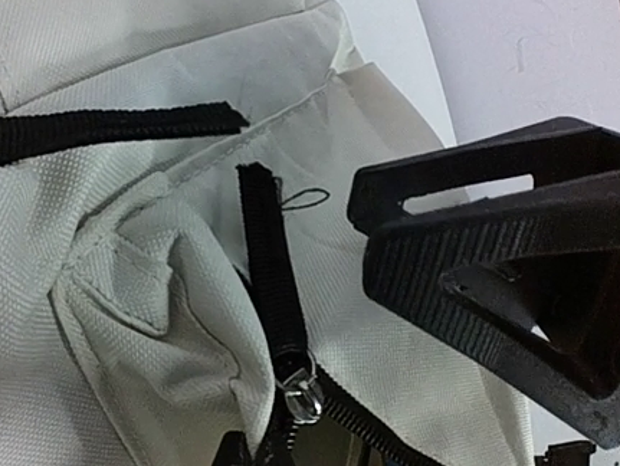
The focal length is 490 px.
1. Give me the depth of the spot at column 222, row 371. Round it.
Roughly 10 cm from the viewpoint.
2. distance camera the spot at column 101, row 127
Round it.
Depth: 9 cm.
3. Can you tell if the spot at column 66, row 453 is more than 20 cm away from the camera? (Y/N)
N
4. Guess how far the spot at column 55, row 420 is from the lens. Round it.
Looks like 9 cm.
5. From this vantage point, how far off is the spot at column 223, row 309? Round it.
Maybe 10 cm.
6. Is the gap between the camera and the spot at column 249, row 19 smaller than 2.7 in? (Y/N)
N
